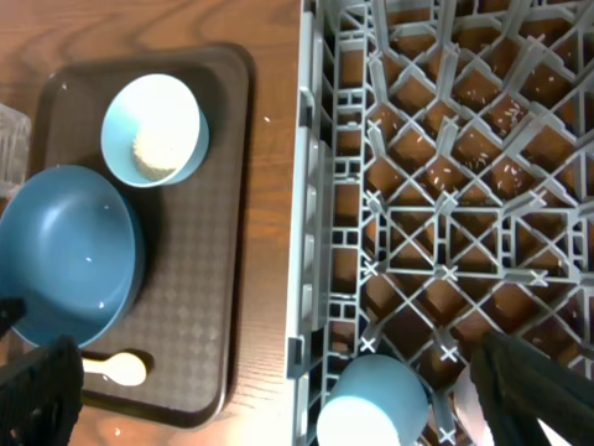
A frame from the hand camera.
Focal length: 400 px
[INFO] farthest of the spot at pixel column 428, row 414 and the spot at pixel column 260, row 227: the spot at pixel column 260, row 227
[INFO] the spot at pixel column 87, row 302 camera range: 45.9 centimetres
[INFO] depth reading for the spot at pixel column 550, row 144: 34.7 centimetres
